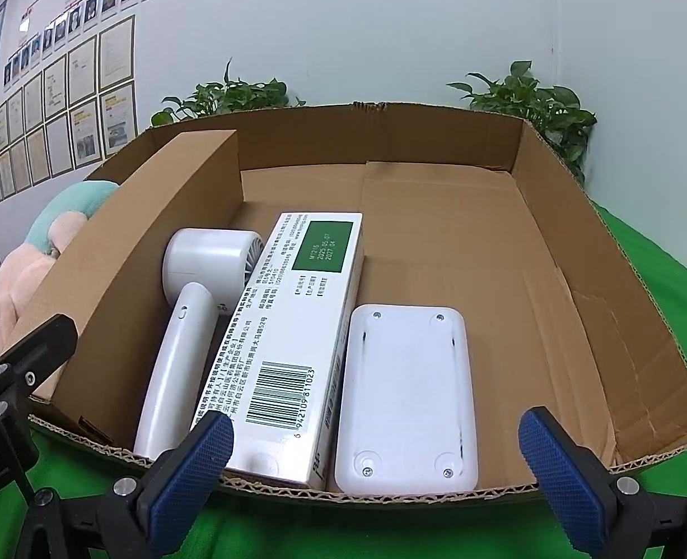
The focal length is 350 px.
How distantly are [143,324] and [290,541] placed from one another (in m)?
0.14

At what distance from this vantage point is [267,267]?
20.1 cm

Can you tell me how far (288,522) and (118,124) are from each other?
65.04 inches

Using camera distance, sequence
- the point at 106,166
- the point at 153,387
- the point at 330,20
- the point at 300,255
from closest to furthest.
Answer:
the point at 153,387, the point at 300,255, the point at 106,166, the point at 330,20

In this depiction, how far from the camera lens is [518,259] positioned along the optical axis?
0.821 feet

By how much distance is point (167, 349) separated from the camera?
0.536 feet

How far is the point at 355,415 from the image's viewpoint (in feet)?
0.46

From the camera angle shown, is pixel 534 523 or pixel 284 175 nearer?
pixel 534 523

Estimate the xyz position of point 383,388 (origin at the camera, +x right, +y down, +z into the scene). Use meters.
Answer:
(0.018, 0.049, 0.150)

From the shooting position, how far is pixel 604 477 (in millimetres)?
52

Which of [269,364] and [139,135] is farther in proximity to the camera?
[139,135]

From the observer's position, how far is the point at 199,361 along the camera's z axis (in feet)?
0.55

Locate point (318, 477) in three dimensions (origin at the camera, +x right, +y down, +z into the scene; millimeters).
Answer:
(-12, 81, 124)

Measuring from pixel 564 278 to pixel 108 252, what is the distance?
0.31 m

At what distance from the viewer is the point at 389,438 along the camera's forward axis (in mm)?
133

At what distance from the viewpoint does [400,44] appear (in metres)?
0.96

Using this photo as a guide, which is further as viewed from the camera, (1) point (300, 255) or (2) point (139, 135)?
(2) point (139, 135)

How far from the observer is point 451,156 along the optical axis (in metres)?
0.36

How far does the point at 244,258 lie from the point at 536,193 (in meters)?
0.27

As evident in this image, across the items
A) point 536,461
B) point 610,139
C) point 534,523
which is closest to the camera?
point 536,461

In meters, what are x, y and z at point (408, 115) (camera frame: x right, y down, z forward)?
(0.067, -0.180, 0.339)

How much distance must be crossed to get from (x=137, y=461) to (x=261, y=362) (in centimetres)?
7.5

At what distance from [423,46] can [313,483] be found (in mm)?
1249
